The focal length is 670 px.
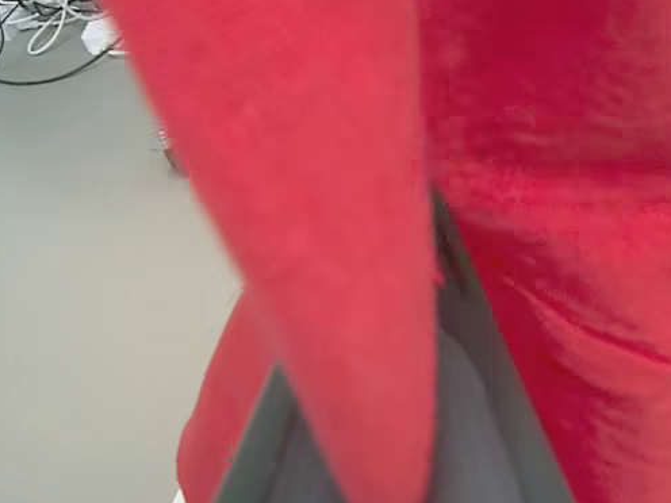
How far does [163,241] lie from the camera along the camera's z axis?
0.839 metres

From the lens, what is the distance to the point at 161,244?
83.7 cm

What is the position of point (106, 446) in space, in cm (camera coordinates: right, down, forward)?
(-21.6, 18.3, 67.7)

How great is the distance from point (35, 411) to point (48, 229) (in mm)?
281

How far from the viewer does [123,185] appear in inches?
36.76

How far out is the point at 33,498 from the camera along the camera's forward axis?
2.178ft

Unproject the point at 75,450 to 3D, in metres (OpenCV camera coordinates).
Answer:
(-0.247, 0.188, 0.684)

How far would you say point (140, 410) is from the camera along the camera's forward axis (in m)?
0.693

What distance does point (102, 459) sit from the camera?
66.8 cm

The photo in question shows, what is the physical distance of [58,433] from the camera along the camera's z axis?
704 millimetres

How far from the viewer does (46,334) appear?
0.794 m

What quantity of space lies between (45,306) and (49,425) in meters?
0.164

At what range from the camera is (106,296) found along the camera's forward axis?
2.645ft

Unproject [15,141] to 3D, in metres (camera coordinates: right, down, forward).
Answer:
(-0.509, -0.179, 1.086)
